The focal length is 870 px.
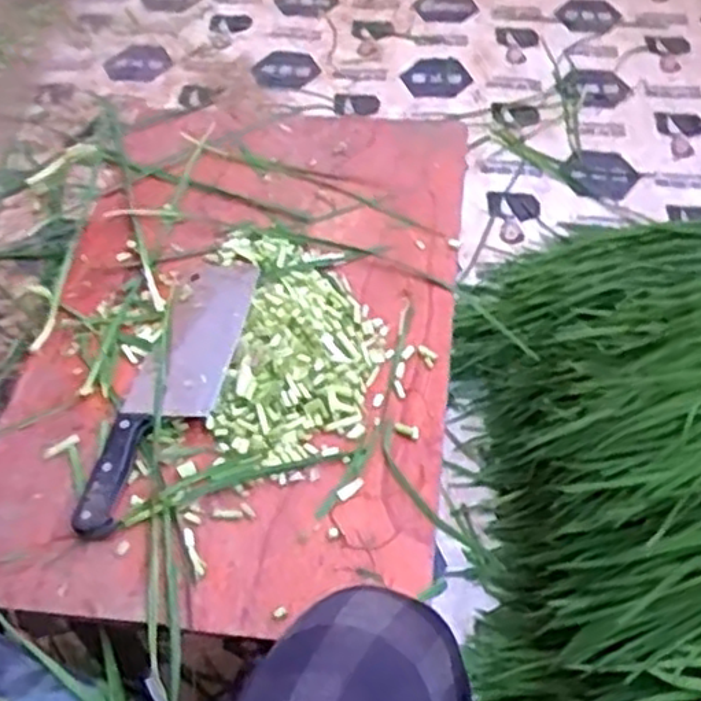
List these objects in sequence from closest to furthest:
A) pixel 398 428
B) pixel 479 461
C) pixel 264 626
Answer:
pixel 264 626
pixel 398 428
pixel 479 461

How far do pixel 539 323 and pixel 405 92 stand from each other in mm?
658

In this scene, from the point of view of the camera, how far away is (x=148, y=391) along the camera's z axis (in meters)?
0.768

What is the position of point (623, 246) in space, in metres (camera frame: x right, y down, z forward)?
(0.392, -0.150, 1.240)

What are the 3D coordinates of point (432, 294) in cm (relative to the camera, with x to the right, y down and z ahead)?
(7.9, -5.4, 82.6)

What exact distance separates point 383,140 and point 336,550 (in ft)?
1.625

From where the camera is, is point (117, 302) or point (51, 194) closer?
point (117, 302)

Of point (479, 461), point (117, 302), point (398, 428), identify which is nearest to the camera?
point (398, 428)

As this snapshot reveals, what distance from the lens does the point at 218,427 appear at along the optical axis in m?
0.745

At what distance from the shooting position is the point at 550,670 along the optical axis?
864 mm

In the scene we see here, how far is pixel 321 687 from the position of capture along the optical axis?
1.627ft

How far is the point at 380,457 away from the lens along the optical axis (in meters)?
0.719

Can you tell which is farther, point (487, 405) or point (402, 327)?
point (487, 405)

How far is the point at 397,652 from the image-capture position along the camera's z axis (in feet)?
1.638

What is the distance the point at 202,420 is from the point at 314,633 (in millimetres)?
270

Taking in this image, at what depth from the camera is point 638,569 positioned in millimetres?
807

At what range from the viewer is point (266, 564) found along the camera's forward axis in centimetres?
67.3

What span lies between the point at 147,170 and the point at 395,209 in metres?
0.290

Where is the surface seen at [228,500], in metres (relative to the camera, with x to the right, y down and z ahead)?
(-0.099, 0.122, 0.704)

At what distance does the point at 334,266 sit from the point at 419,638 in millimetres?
435

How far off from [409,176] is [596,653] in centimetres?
50.9

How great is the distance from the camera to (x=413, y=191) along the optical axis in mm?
908

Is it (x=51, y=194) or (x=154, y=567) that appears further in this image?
(x=51, y=194)
